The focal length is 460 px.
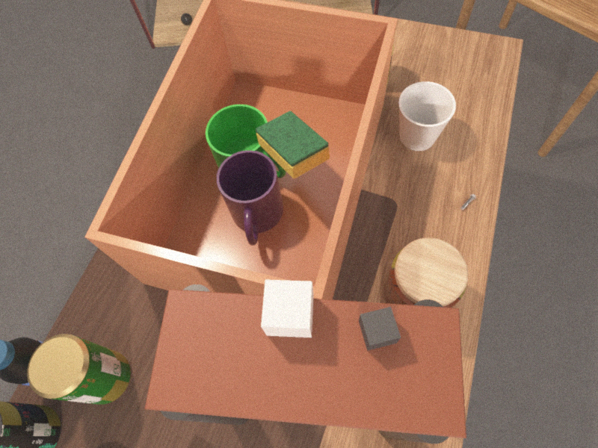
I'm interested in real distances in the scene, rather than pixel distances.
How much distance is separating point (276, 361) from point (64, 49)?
1813 mm

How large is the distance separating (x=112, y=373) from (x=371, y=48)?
533mm

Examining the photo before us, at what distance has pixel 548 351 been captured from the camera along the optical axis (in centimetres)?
120.5

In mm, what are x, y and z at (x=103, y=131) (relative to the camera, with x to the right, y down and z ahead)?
(-664, -314, 1579)

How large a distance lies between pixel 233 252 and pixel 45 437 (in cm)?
31.3

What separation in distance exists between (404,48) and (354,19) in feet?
0.74

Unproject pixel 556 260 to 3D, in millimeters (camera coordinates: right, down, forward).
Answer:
(721, 104, 1302)

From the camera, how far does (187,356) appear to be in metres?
0.35

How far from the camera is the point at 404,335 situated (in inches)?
13.67

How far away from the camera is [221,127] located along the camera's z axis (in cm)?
68.2

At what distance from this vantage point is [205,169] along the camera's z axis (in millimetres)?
716

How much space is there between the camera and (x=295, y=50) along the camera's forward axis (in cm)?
68.2

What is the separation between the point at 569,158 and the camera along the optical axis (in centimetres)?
143.1

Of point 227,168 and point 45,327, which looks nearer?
point 227,168

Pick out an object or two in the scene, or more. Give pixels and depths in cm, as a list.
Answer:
- jar (427,274): 52.5 cm
- sponge (293,144): 58.0 cm
- cube (379,328): 32.8 cm
- mug (250,184): 68.6 cm

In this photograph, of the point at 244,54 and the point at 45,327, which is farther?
the point at 45,327

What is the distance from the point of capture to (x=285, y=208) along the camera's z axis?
26.78 inches

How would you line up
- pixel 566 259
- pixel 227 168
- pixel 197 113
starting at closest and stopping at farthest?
pixel 227 168 < pixel 197 113 < pixel 566 259
